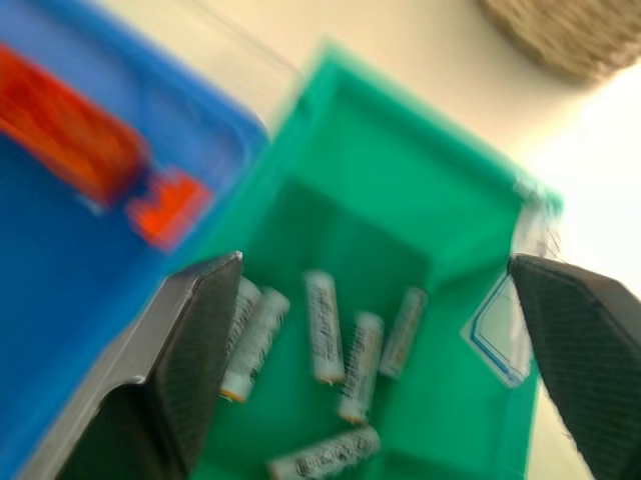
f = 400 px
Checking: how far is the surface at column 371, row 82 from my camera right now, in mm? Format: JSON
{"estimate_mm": 150}
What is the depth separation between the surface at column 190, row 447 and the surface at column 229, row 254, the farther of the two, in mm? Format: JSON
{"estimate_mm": 31}
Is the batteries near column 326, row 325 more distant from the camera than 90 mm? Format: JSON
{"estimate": true}
